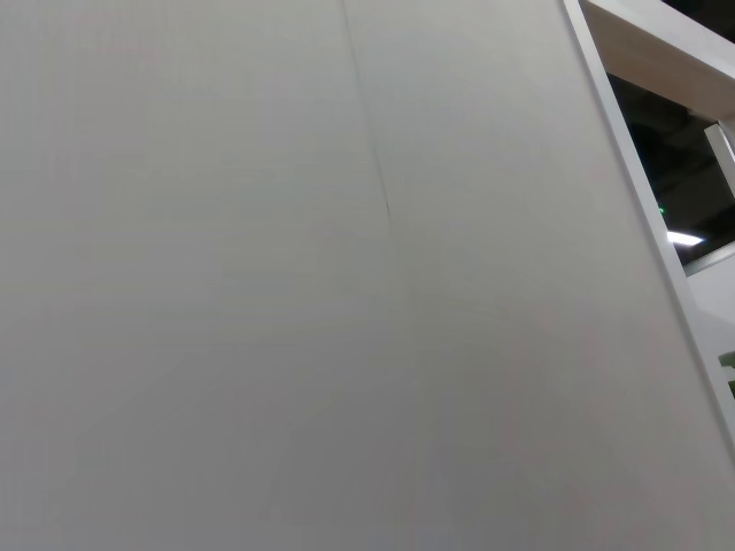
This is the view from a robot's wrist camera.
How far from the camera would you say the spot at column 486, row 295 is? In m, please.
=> about 0.730 m
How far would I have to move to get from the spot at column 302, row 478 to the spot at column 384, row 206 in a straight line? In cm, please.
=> about 28.0 cm
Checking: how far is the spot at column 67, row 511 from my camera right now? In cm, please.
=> about 44.0 cm
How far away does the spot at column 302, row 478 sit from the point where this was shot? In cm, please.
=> about 53.5 cm
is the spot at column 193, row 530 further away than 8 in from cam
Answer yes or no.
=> yes
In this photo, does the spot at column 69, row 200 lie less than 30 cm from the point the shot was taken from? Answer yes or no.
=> no
